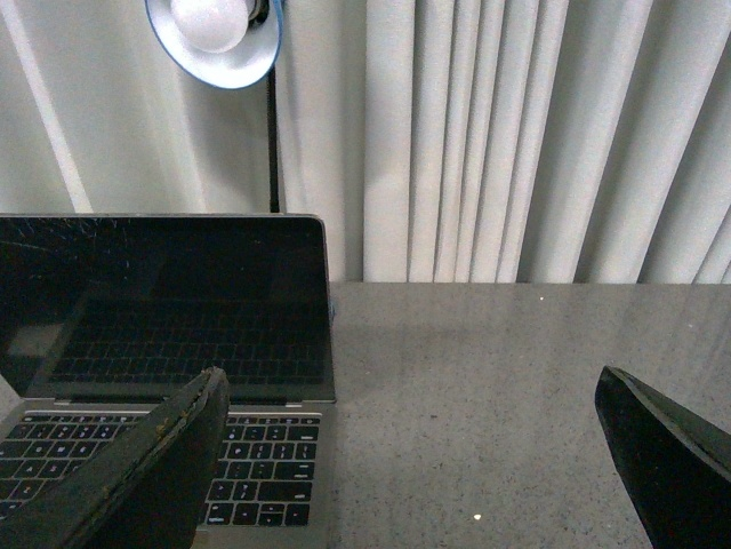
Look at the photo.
(1) which direction should the robot hand go, and how much, to face the keyboard near <265, 468> straight on
Measure in millimetres. Reply in plain English.
Solution: Adjust 92 mm to the left and 252 mm down.
(2) Would the keyboard near <265, 468> remain out ahead of the end effector after it moves 220 mm forward? Return a boolean.
Solution: False
